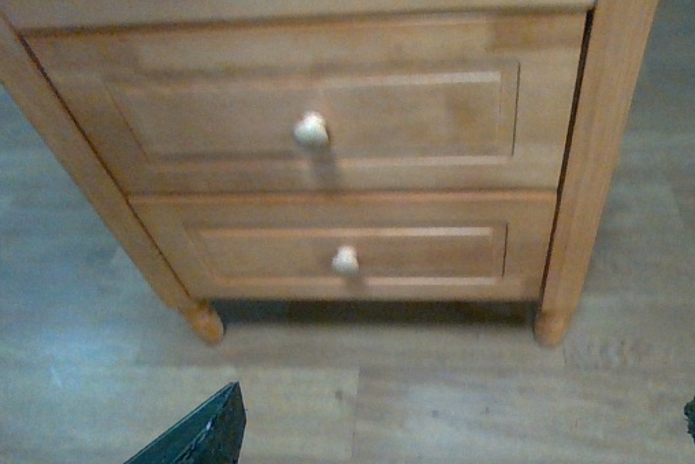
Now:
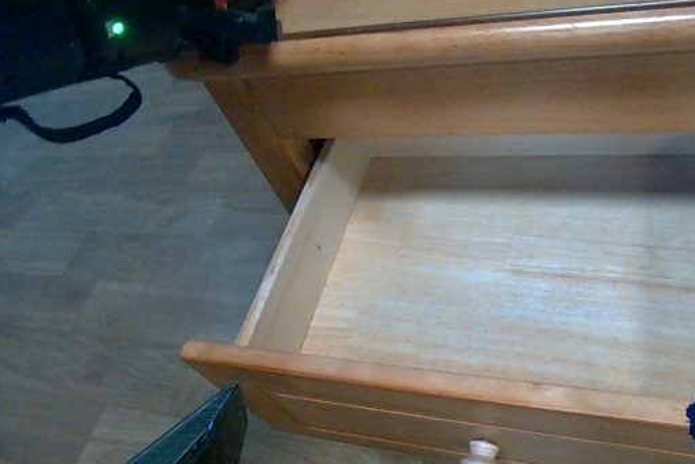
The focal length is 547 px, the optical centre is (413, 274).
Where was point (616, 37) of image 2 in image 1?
out of view
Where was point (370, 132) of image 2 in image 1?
[128, 21]
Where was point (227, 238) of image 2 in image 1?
[19, 239]
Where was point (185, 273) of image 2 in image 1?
out of view
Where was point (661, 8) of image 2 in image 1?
out of view
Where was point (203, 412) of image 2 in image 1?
on the gripper
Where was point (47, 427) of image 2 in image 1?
out of view
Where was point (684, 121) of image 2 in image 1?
out of view
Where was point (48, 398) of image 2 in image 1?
out of view
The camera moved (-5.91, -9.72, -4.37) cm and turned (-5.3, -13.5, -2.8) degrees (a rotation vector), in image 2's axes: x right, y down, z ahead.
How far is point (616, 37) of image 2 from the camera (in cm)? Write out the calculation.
In image 1: out of view, so can't triangulate
Depth ≈ 29.1 cm
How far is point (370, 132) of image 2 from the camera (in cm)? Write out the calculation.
In image 1: (128, 21)
Lens distortion: small
With the camera's turn undone = (128, 21) rotated by (5.3, 13.5, 2.8) degrees = (280, -28)
Shift in y = -28 − 132 = -160 px
Pixels from centre = -28 − 274 = -302 px
Depth = (focal length × move down − pixels from centre × move ahead) / shift = (547 × (-9.72) − (-302) × (-4.37)) / (-160) = (-5316.84 − 1319.74) / (-160) = -6636.58 / (-160) = 41.5 cm
